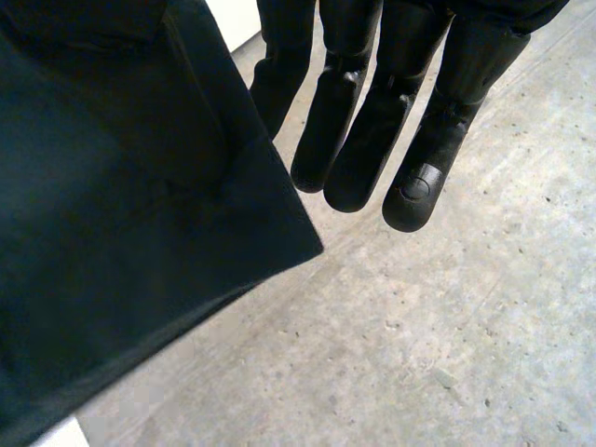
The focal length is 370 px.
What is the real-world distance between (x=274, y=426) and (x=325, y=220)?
392 mm

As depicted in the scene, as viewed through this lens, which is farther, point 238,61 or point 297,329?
point 238,61

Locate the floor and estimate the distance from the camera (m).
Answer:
[447,326], 0.649 m

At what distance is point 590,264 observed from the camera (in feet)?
2.114

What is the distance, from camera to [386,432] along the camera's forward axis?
60.8cm

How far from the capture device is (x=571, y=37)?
2.613 feet

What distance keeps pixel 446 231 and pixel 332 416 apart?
39.8 centimetres

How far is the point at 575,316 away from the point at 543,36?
1.991 feet

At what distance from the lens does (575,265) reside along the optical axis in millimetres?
647

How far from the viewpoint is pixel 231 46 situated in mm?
946

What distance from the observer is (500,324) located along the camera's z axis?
0.636 metres

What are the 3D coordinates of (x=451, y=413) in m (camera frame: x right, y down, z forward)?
(0.259, 0.320, 0.602)

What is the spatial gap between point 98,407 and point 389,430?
0.544 metres

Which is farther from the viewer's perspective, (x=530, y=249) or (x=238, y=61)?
(x=238, y=61)

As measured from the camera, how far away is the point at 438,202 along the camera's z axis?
72.7 cm

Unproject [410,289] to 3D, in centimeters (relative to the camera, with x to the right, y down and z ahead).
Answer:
(21.4, 12.8, 68.1)

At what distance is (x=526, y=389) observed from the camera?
1.956 feet
